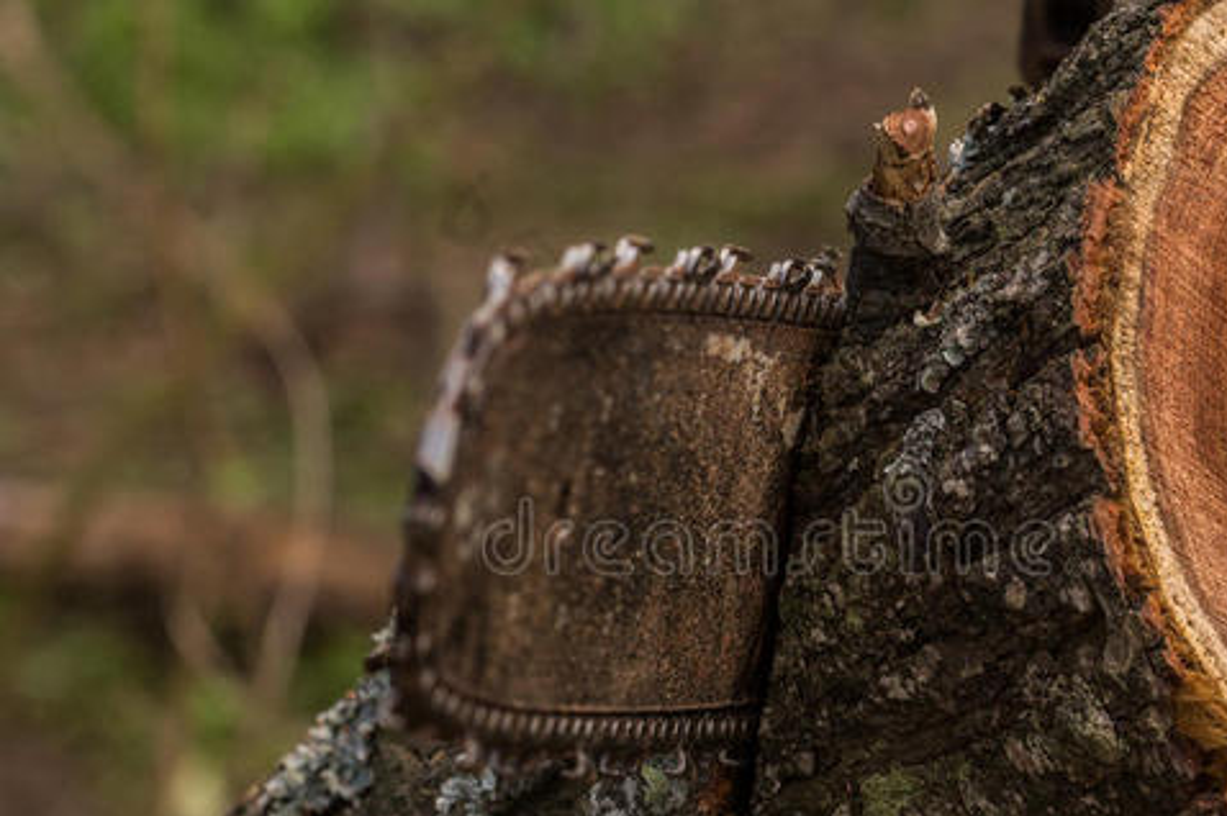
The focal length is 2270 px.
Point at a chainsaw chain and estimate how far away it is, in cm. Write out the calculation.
Location: (463, 401)
Edge pixels: (478, 755), (648, 242)
Size in the image = √((648 − 478)² + (755 − 242)²) = 540 px
Physical size ≈ 9.0 cm
Distance from the camera = focal length × physical size / size in the image = 2270 × 9.0 / 540 = 37.8 cm
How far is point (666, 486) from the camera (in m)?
0.396
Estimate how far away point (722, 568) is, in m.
0.409
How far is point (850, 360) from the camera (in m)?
0.414
